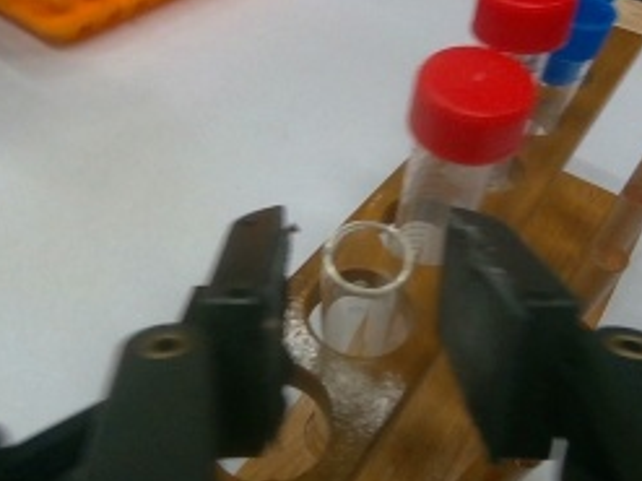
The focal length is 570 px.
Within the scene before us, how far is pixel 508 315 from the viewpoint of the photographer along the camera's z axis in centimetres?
7.2

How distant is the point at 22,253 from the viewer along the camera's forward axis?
232 millimetres

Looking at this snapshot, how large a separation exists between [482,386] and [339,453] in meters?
0.027

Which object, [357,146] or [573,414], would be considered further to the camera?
[357,146]

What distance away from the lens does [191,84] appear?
0.318m

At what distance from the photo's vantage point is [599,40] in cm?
13.5

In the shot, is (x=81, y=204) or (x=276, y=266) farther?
(x=81, y=204)

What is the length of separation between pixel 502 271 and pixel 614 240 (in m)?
0.116

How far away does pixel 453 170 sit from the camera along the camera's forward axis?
0.328 feet

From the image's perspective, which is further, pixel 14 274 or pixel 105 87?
pixel 105 87

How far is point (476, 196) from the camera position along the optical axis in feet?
0.298

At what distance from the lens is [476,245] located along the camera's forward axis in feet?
0.276

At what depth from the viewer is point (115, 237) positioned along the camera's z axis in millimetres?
240

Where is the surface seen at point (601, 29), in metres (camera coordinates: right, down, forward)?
(0.066, -0.050, 0.133)

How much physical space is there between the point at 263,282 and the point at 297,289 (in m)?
0.042

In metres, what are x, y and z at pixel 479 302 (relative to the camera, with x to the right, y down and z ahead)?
(0.022, 0.009, 0.080)

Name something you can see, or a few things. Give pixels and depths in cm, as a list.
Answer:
- wooden rack (562, 214): 23.8 cm
- uncapped tube (365, 292): 10.8 cm

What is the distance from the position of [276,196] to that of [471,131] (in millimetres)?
175
